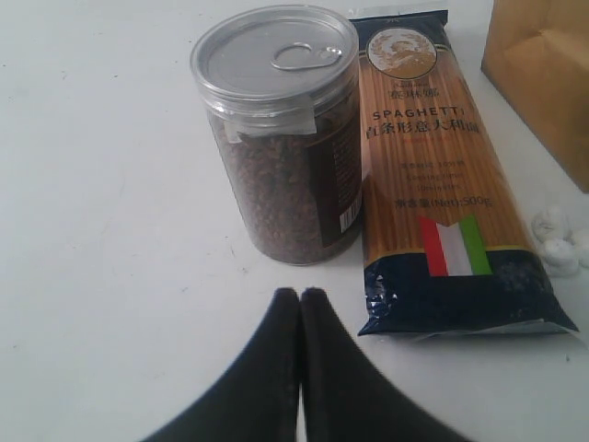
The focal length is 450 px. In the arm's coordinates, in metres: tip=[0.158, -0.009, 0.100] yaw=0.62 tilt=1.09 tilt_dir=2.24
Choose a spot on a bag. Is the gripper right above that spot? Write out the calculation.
Bag: pixel (537, 51)
Where the gripper would land: (318, 439)
Offset right in the image ≈ 0.142 m
Offset up in the image ≈ 0.197 m
Image right, in the arm's axes = (cos(yaw), sin(yaw)) = (cos(0.62), sin(0.62)) = (0.814, 0.581)
Image up, in the arm's axes = (-sin(yaw), cos(yaw)) = (-0.581, 0.814)
Move = offset right × image right + offset up × image up = 0.142 × (0.814, 0.581) + 0.197 × (-0.581, 0.814) = (0.001, 0.243) m
Goal = tip + move = (0.158, -0.009) + (0.001, 0.243) = (0.159, 0.234) m
Distance to move = √(0.001² + 0.243²) = 0.243 m
Lined up (within 0.02 m)? 0.243 ≥ 0.02, so no
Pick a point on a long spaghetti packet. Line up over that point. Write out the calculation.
Long spaghetti packet: pixel (453, 264)
Where the gripper would land: (318, 439)
Offset right in the image ≈ 0.069 m
Offset up in the image ≈ 0.070 m
Image right, in the arm's axes = (cos(yaw), sin(yaw)) = (cos(0.62), sin(0.62)) = (0.814, 0.581)
Image up, in the arm's axes = (-sin(yaw), cos(yaw)) = (-0.581, 0.814)
Move = offset right × image right + offset up × image up = 0.069 × (0.814, 0.581) + 0.070 × (-0.581, 0.814) = (0.015, 0.097) m
Goal = tip + move = (0.158, -0.009) + (0.015, 0.097) = (0.173, 0.088) m
Distance to move = √(0.015² + 0.097²) = 0.098 m
Lined up before the move (within 0.02 m)? 0.098 ≥ 0.02, so no
